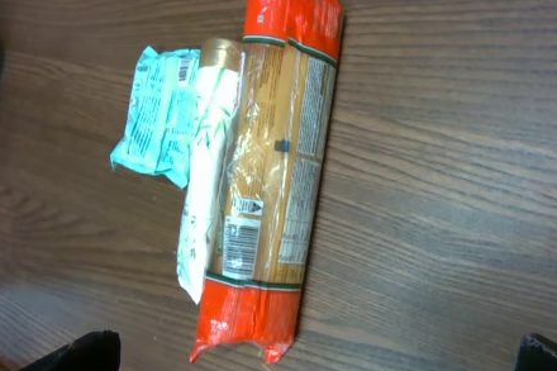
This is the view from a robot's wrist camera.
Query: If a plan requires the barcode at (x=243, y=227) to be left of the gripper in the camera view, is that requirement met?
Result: yes
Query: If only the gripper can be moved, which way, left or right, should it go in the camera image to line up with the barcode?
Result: left
